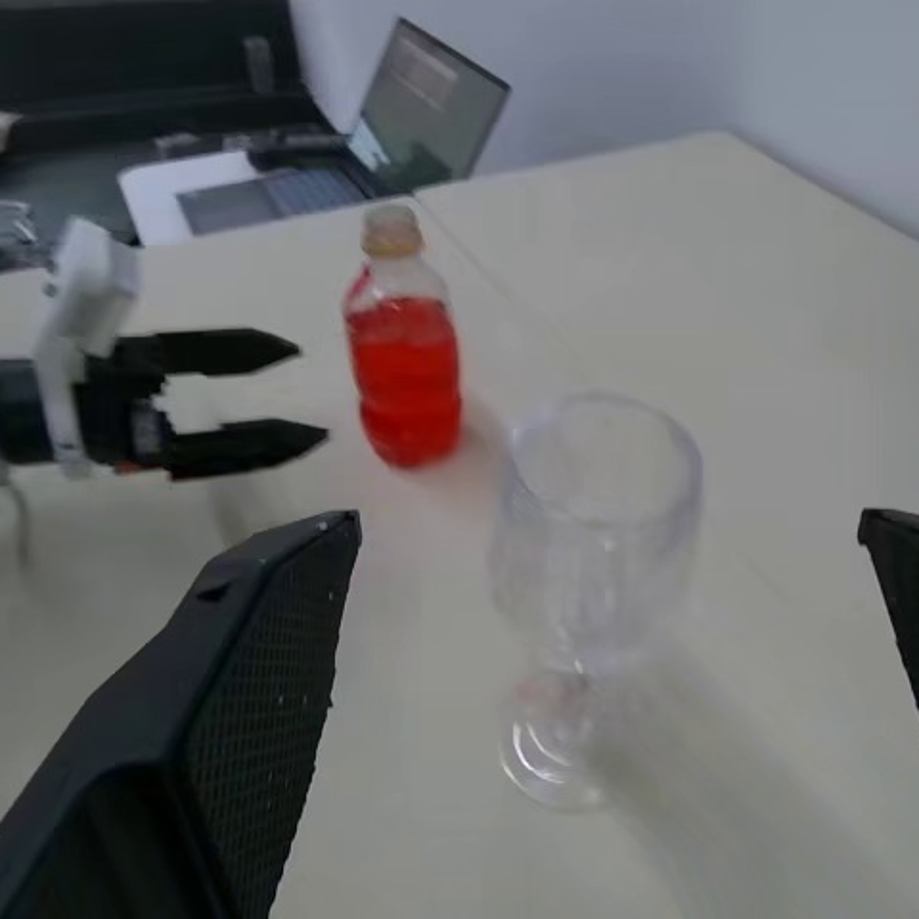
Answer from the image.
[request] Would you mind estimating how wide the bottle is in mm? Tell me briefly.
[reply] About 56 mm.
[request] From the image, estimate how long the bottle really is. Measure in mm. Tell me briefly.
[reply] That's around 149 mm.
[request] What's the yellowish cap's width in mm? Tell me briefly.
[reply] About 28 mm, judging by the image.
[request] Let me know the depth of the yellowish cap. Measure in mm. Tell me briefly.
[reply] About 376 mm from the camera.
